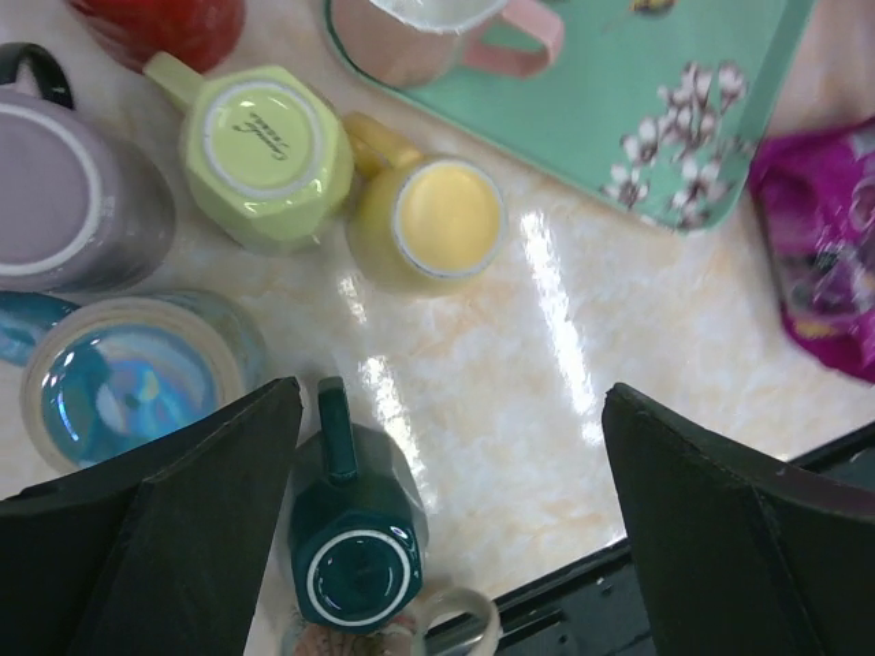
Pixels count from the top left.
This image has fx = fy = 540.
### What's the depth to the teal tray near (648,115)?
369 mm.

### How far laterally do the gripper fingers have to travel to be aligned with the purple pouch near (812,181)?
231 mm to the right.

### What is the remaining forward travel for the fingers to reach the mug near (427,228)?
109 mm.

### Tell me the sideways distance I'd have to cover to line up with the teal tray near (648,115).
138 mm to the right.

### side-to-side offset of the mug near (427,228) from fingertips
10 mm to the left.

### How far would my fingertips travel in a straight line to get to the black handle near (52,85)?
279 mm.

### How far does the camera sit from the purple pouch near (812,181)?
336 mm.

